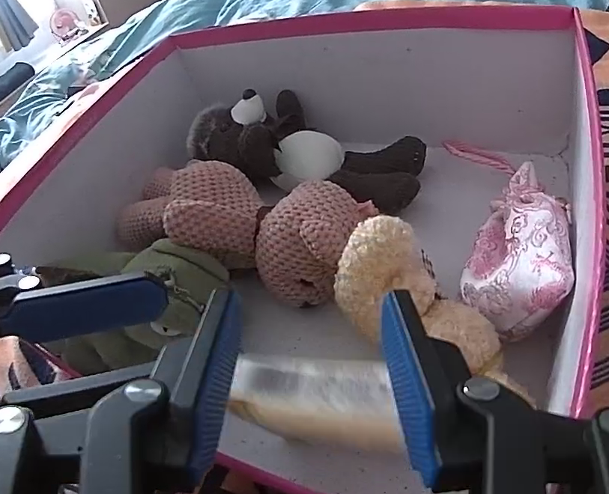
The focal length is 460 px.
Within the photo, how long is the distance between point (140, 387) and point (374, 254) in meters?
0.114

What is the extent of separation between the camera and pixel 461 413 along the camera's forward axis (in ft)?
0.251

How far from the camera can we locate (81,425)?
0.075 meters

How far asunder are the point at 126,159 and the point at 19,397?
9.68 inches

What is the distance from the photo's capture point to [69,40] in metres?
2.105

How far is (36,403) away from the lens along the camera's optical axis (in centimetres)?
9.4

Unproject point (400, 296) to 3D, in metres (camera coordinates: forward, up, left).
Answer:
(0.115, -0.013, -0.024)

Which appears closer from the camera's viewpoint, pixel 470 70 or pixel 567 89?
pixel 567 89

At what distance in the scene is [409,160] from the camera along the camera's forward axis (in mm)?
269

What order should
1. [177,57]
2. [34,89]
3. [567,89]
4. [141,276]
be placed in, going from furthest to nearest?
[34,89], [177,57], [567,89], [141,276]

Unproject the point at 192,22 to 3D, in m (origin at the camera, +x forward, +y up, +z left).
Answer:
(1.061, 0.572, 0.294)

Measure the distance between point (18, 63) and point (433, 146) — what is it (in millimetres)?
2428

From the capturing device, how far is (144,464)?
6.6 centimetres

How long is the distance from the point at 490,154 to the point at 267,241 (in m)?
0.154

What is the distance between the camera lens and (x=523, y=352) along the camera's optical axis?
0.189 metres

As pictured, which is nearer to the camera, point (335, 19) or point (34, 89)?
point (335, 19)

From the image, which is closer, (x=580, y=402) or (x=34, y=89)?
(x=580, y=402)

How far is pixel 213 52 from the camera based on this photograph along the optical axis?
0.313 meters

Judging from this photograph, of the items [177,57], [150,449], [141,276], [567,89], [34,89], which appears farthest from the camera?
[34,89]

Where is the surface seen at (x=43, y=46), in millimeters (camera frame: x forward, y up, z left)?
(2080, 1062, 1458)

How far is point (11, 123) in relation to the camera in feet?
2.983

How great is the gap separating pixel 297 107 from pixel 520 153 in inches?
6.10

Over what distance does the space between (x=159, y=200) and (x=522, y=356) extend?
0.220m
